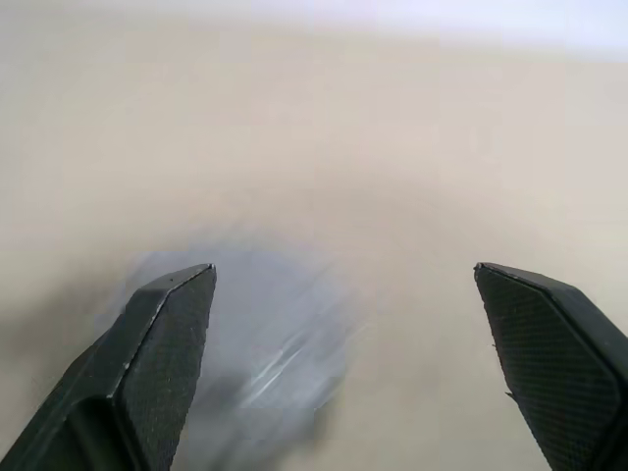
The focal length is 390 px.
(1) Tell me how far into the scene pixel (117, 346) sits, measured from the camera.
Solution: Around 2.5 in
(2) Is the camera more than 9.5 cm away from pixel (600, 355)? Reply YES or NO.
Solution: NO
